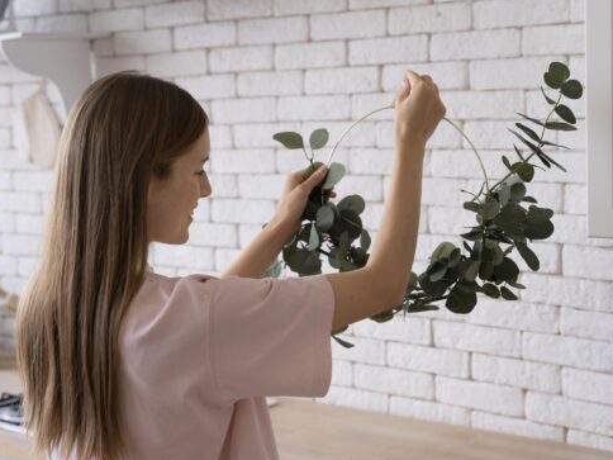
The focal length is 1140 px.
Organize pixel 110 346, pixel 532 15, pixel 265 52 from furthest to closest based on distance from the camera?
1. pixel 265 52
2. pixel 532 15
3. pixel 110 346

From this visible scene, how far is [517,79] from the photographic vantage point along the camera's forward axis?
229cm

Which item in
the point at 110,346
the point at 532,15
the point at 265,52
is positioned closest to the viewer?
the point at 110,346

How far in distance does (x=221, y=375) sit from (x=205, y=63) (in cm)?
147

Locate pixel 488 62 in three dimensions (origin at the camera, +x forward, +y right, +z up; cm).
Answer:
(233, 37, 34)

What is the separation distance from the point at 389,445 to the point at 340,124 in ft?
2.41

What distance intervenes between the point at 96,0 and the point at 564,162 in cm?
145

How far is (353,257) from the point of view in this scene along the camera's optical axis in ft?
6.07

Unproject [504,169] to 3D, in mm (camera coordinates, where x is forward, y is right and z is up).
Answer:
(2344, 409, 125)

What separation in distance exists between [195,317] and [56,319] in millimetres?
221

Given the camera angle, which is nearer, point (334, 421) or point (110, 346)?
point (110, 346)

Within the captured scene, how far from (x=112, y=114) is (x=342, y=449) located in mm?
1033

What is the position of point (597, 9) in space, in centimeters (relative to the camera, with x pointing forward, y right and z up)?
(182, 47, 35)

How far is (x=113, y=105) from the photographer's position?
5.14 feet

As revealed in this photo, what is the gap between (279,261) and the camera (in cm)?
200

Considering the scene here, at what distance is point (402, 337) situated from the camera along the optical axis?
256 centimetres

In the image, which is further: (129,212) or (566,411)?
(566,411)

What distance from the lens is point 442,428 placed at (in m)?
2.45

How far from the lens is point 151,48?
296 centimetres

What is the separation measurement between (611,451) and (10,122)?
2.00 metres

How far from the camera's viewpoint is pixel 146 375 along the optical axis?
5.01ft

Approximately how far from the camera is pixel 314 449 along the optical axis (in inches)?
91.7

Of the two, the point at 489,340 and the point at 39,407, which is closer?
the point at 39,407
